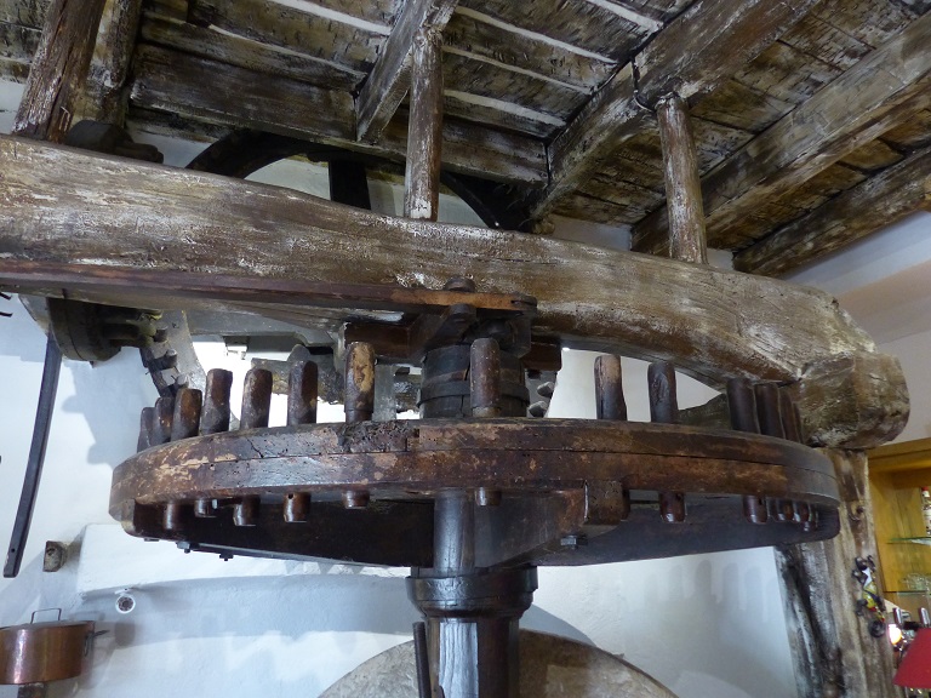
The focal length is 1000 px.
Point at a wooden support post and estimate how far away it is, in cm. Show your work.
Position in the image: (834, 599)
Edge pixels: (834, 696), (837, 451)
Span in the image = √((837 - 834)² + (696 - 451)²) = 245 px
True span ≈ 60.0 cm
Depth = focal length · true span / span in the image = 1000 · 60.0 / 245 = 244.9 cm
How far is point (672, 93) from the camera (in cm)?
260.8
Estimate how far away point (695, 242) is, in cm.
250.4
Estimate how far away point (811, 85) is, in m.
2.841
